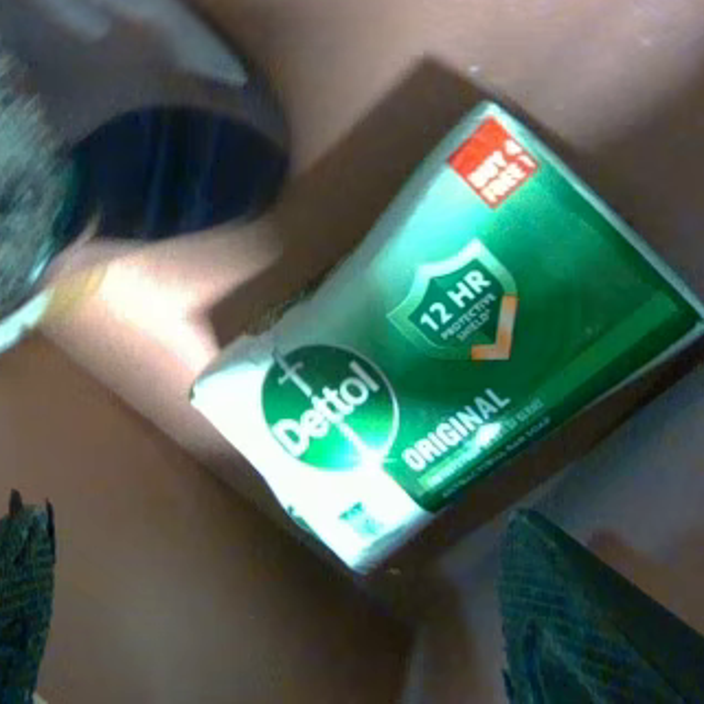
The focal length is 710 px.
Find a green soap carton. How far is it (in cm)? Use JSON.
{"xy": [498, 308], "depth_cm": 12.2}
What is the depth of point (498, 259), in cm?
12.1
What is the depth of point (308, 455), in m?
0.138
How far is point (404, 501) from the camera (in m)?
0.136
